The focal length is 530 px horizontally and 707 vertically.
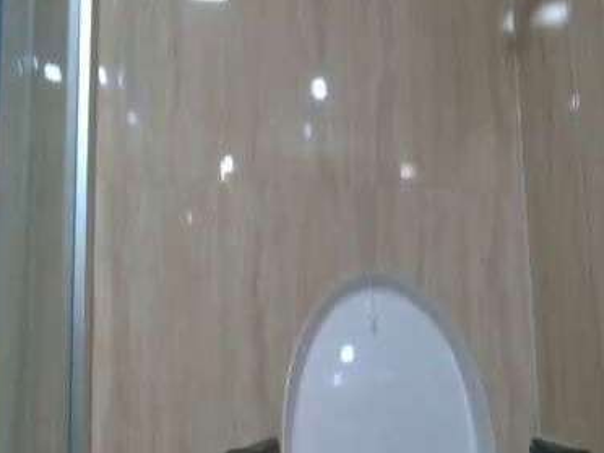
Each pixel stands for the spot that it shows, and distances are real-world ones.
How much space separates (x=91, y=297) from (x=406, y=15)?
3.042 ft

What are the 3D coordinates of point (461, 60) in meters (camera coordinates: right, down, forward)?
(0.435, -0.337, 1.410)

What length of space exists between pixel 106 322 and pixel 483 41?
108.6 cm

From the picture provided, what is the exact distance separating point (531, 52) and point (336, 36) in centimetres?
51.3

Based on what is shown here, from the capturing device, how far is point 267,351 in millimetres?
1227

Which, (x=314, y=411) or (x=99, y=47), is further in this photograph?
(x=99, y=47)

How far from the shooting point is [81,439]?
1.15 m

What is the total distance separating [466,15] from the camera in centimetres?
143.3

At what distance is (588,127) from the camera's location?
43.14 inches

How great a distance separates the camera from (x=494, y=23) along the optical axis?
1.44m

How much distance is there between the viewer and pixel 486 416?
935 mm

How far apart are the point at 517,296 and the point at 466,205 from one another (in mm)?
223

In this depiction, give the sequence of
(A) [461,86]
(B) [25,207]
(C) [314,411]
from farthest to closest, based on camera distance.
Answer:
(A) [461,86], (B) [25,207], (C) [314,411]

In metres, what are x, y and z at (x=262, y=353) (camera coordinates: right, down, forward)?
(-0.087, 0.218, 1.224)

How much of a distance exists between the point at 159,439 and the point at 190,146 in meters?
0.50

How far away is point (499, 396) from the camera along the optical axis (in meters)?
1.26

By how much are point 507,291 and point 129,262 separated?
0.92 m

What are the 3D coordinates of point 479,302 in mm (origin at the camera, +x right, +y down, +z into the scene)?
(457, 145, 1301)

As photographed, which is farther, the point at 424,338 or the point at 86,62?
the point at 86,62

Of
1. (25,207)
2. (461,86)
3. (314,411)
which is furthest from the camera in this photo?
(461,86)

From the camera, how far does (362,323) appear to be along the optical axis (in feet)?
3.38

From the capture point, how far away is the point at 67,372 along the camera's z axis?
45.79 inches
